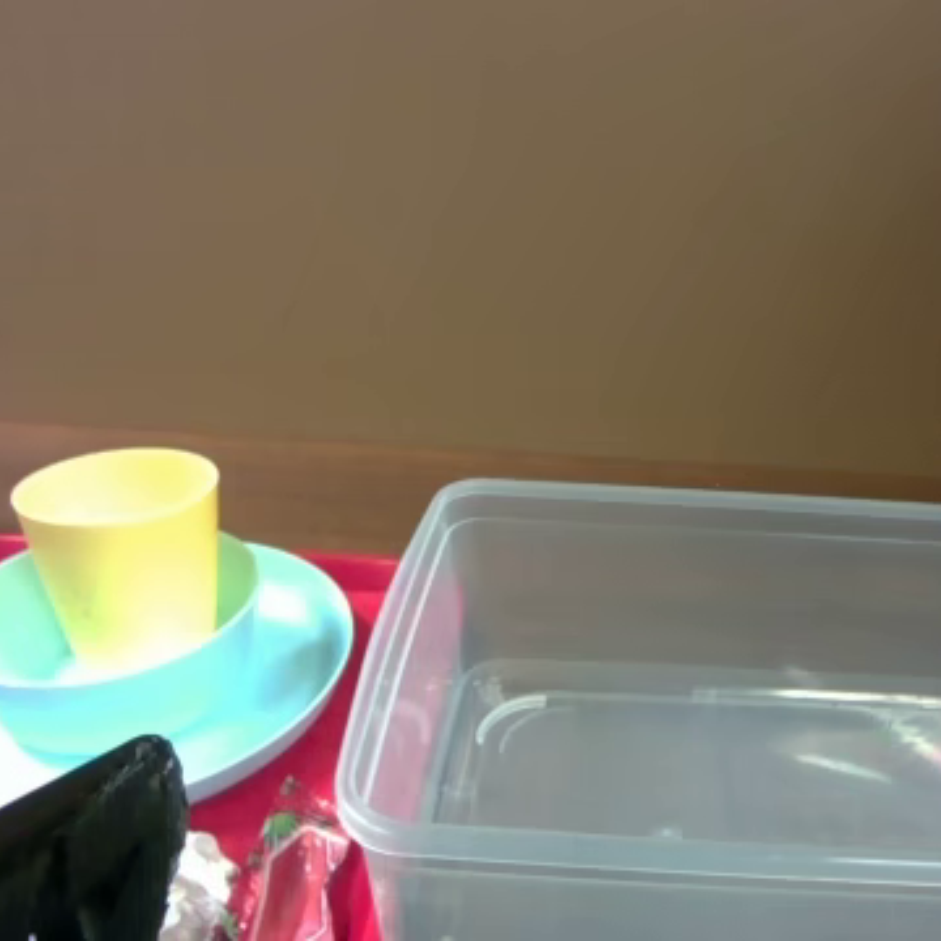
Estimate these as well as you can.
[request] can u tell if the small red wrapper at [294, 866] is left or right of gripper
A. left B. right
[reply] A. left
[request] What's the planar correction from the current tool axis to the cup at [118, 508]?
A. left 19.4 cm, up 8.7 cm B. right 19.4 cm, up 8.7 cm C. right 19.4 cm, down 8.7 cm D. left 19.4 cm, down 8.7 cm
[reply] D. left 19.4 cm, down 8.7 cm
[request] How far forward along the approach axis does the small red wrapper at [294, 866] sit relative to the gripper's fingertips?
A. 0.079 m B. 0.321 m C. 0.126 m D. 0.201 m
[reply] C. 0.126 m
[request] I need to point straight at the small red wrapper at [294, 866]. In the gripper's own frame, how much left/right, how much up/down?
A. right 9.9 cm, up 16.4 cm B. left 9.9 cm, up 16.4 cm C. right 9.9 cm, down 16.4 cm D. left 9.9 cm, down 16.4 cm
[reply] D. left 9.9 cm, down 16.4 cm
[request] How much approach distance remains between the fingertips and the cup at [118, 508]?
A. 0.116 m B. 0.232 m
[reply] B. 0.232 m
